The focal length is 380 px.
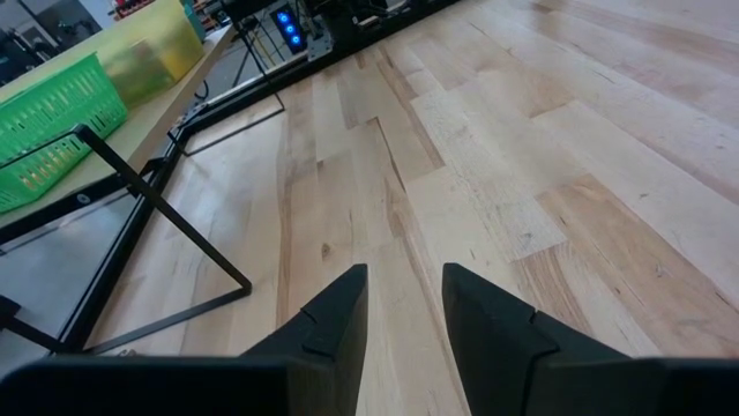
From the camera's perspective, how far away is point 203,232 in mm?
442

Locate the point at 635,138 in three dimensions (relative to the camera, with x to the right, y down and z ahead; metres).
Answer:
(0.197, -0.055, 0.277)

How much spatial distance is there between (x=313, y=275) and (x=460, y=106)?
24.2 centimetres

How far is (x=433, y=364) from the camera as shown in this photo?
21.8cm

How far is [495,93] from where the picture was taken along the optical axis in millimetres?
398

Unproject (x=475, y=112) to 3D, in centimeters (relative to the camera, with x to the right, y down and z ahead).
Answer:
(10.6, -10.3, 38.8)

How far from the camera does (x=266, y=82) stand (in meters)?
0.729

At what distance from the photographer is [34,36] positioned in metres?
3.778

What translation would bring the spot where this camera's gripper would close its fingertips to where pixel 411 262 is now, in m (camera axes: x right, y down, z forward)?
(0.019, 0.019, 0.170)

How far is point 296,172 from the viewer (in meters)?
0.452

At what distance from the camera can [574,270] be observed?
0.223m

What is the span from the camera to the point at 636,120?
0.947 ft

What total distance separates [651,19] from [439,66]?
232 mm

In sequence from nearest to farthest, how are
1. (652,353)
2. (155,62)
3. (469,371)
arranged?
(469,371)
(652,353)
(155,62)

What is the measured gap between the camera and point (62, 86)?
0.259 m

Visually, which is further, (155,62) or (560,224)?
(155,62)

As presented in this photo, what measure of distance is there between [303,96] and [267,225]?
0.319 meters

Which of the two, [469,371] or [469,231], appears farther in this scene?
[469,231]

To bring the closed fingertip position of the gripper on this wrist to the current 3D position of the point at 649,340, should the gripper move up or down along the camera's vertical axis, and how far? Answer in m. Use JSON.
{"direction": "down", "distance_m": 0.044}

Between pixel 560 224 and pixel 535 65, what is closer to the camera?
pixel 560 224

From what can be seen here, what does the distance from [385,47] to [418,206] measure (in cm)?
42.8

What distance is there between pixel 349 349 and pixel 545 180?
0.841 feet

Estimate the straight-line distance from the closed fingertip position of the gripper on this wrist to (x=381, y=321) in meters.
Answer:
0.154

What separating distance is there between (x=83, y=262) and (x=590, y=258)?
56.4 centimetres

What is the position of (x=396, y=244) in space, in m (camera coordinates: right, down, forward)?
(0.019, 0.026, 0.299)

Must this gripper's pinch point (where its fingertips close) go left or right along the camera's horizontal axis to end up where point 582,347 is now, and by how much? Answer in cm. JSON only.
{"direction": "right", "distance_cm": 2.5}

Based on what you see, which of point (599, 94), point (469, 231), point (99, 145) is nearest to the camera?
point (99, 145)
